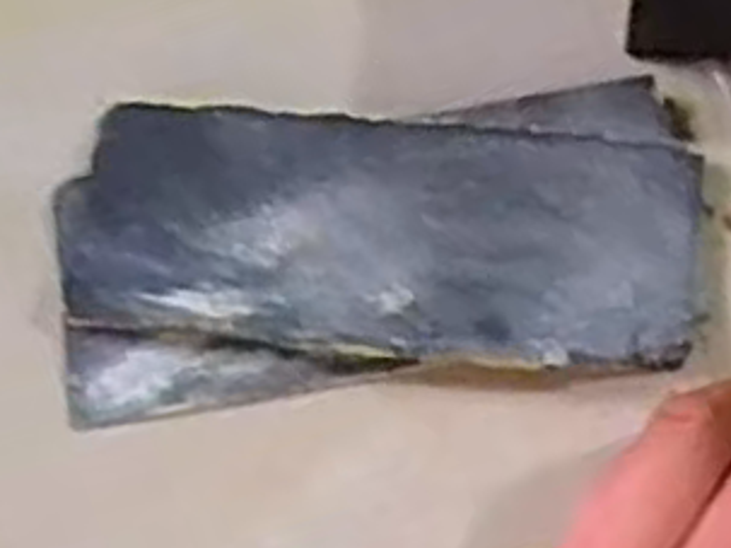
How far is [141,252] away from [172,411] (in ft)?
0.12

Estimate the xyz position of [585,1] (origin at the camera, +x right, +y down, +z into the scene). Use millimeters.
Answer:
(52, -64, 364)

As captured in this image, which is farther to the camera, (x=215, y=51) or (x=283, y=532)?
(x=215, y=51)

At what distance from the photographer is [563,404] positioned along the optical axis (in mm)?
326

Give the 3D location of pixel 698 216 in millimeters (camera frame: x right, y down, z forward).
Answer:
(73, -13, 338)

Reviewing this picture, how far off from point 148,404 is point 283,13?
98 millimetres

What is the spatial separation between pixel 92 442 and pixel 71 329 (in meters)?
0.03

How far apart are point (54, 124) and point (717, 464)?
0.17 metres

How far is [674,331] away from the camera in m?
0.32

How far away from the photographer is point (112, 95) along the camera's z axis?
0.36 m

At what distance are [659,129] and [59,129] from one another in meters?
0.14

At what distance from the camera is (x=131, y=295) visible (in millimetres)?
335

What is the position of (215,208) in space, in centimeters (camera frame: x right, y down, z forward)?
(-3.3, -1.4, 34.5)

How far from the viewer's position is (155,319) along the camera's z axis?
1.088 feet

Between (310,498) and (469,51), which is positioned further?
(469,51)

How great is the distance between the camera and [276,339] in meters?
0.33

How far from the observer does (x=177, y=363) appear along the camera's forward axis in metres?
0.34

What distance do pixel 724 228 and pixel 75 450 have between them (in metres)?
0.15

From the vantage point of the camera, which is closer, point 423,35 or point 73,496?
point 73,496

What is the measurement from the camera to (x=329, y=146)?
35.1cm

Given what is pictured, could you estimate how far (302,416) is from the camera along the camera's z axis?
329 millimetres
